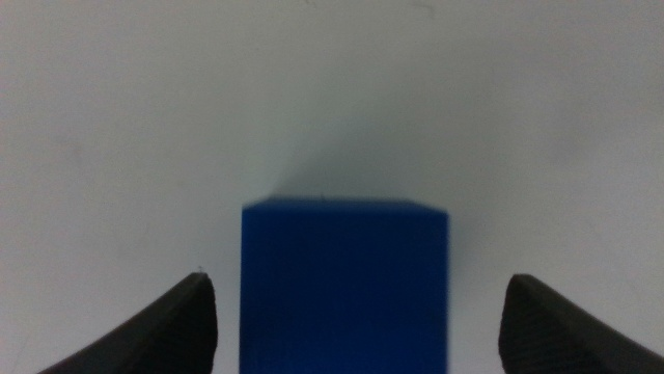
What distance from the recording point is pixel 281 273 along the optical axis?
0.123 meters

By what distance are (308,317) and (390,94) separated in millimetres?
85

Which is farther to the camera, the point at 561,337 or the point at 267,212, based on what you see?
the point at 267,212

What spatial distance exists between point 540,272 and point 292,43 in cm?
12.4

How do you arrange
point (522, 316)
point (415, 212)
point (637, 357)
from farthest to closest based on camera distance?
point (415, 212) > point (522, 316) > point (637, 357)

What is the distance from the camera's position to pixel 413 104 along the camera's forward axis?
168mm

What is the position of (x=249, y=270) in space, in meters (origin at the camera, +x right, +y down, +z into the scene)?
(-0.022, 0.022, 0.123)

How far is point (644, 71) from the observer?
0.171m

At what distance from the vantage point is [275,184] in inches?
6.70

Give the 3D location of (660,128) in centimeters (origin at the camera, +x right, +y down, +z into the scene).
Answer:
(12.0, -2.1, 17.2)

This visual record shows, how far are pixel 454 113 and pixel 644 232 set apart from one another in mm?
83

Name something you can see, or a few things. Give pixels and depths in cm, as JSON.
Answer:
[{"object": "blue cube", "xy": [344, 286], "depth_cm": 12.4}]

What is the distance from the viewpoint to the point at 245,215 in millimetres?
165

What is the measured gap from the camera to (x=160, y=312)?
0.310 feet

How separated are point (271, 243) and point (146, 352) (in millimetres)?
47

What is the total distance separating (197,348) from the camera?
10.6 centimetres

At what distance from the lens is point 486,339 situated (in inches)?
6.98

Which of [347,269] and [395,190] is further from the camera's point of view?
[395,190]
